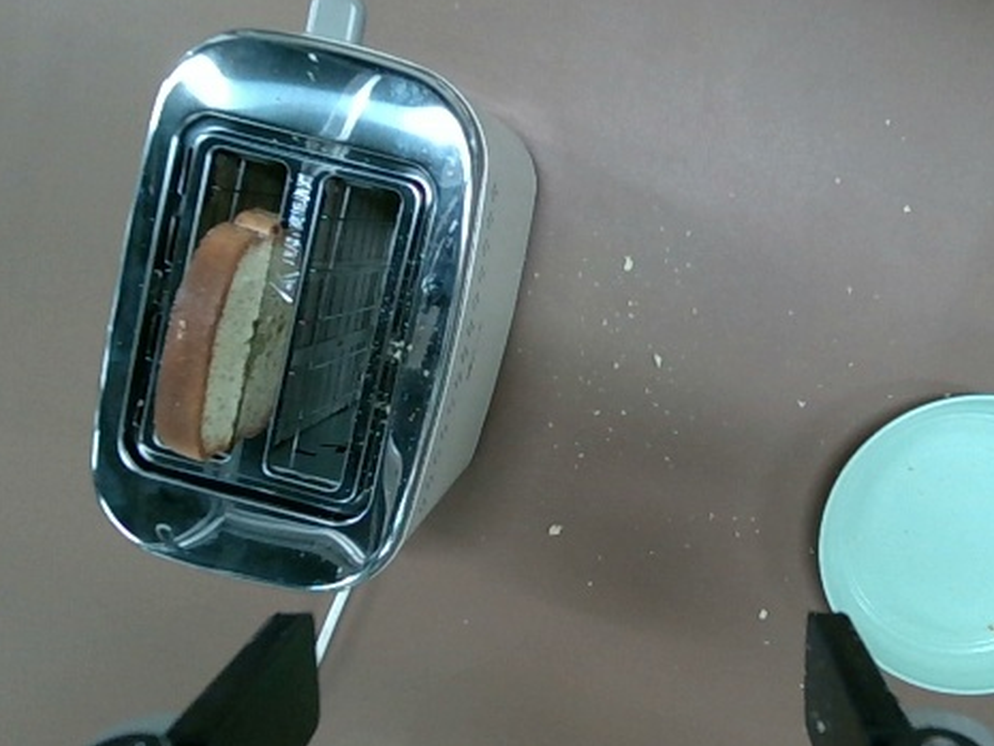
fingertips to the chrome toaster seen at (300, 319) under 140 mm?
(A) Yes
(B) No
(B)

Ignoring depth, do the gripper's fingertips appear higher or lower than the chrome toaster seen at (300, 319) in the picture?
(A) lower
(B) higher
(A)

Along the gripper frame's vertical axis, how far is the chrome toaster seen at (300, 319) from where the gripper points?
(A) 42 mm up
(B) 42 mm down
(A)

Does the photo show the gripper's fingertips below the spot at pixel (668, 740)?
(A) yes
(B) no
(B)

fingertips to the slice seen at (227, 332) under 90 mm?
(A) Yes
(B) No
(B)

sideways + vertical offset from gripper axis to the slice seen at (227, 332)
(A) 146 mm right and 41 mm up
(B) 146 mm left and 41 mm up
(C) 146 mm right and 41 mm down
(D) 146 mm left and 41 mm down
(B)

